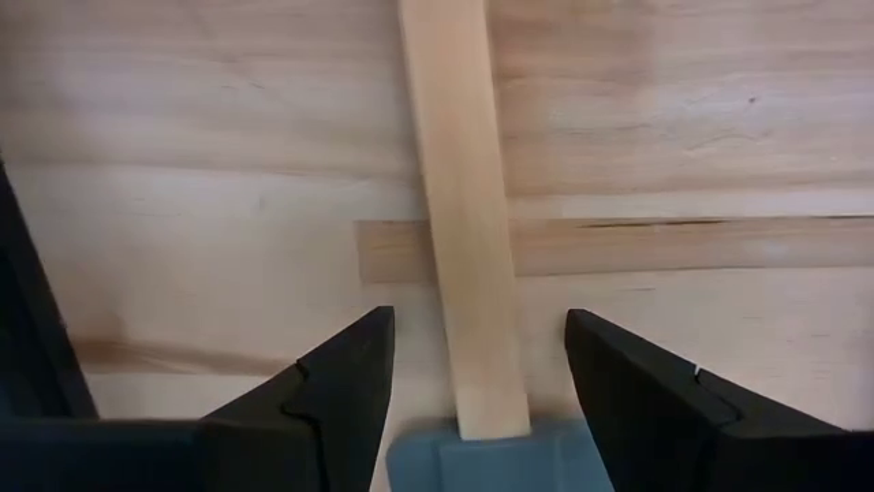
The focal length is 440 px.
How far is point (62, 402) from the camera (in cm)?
12.5
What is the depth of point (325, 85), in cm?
9.3
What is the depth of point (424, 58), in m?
0.090
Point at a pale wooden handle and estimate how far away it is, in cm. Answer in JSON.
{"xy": [444, 22], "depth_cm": 8.7}
